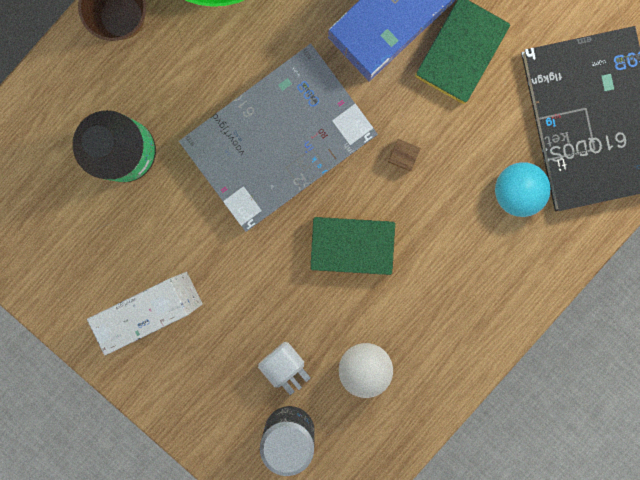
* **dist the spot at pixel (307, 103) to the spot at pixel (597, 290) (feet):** 3.6
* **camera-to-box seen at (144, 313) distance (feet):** 4.7
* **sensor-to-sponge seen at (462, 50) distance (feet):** 5.2
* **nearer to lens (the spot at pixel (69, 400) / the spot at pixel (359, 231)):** spot at pixel (359, 231)
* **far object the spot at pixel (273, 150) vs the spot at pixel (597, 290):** spot at pixel (597, 290)
